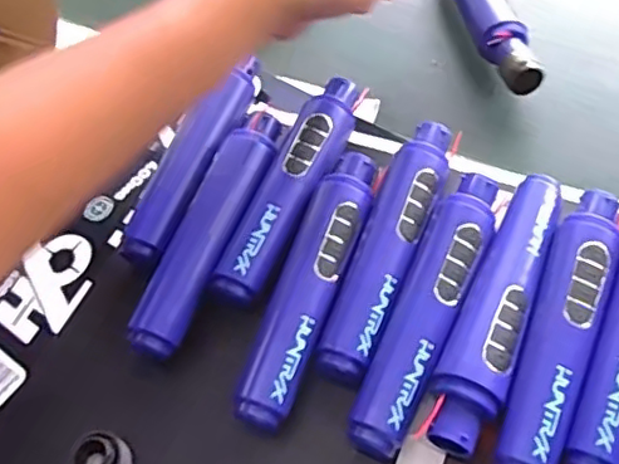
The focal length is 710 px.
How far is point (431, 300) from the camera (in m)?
0.397
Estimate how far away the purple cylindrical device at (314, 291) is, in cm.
43.0
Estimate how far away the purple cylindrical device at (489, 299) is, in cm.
41.2
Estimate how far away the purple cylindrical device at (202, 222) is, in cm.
46.3
